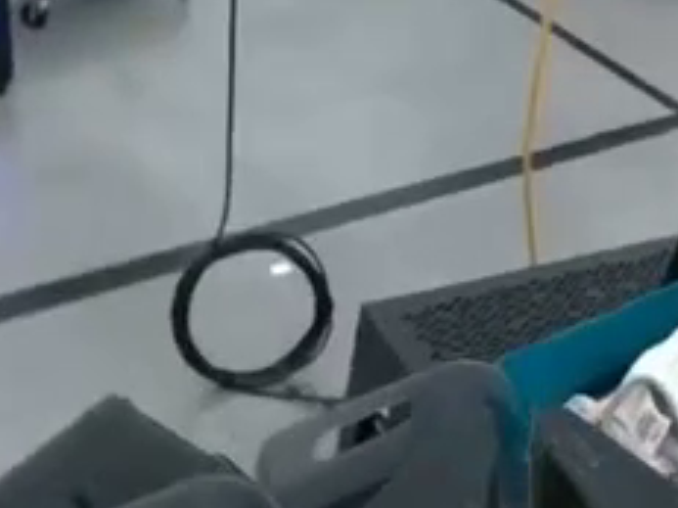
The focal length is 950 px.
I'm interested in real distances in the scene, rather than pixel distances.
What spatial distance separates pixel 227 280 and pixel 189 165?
0.453 m

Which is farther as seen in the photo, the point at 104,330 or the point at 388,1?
the point at 388,1

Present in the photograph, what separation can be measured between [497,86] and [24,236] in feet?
4.752

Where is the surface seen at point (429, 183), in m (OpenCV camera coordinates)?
(0.226, -0.170, 2.301)

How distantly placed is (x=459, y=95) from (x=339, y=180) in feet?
2.039

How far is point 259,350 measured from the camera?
172.6 cm

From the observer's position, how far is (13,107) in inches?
92.26

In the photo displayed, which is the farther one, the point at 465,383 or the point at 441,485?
the point at 465,383

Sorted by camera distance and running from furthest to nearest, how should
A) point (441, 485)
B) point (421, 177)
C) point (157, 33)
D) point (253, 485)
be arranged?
1. point (157, 33)
2. point (421, 177)
3. point (253, 485)
4. point (441, 485)

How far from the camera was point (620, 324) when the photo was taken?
0.526 metres

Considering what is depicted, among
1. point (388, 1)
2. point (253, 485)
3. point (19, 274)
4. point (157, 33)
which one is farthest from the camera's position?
point (388, 1)

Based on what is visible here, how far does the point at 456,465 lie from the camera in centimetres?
8.7

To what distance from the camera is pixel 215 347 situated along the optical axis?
172.0 centimetres

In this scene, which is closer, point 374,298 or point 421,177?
point 374,298

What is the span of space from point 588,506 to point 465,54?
2934 mm

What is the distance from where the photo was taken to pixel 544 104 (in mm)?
2733

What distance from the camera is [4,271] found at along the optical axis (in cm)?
185.4

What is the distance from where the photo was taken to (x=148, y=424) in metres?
0.946

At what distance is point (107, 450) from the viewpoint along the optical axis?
916 millimetres

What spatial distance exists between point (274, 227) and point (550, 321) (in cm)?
111.7

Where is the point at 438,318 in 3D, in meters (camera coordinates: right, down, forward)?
(0.109, 0.070, 1.015)

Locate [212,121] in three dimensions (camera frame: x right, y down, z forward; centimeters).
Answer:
(-30.6, -32.6, 239.8)

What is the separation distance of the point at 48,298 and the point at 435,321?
1.031 metres
